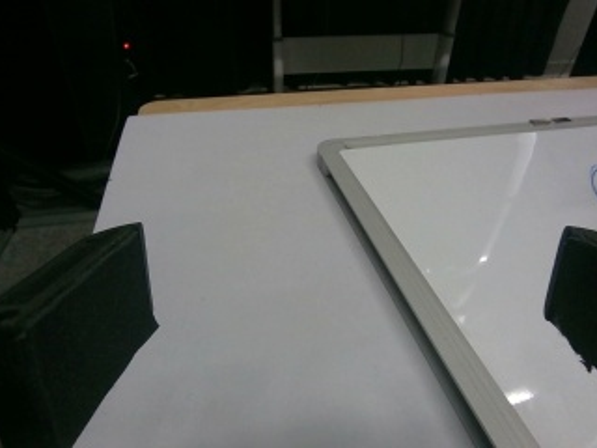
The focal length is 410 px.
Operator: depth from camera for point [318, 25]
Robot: 166.0cm
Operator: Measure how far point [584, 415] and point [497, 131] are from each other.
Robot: 27.2cm
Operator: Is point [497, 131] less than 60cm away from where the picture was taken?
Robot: yes
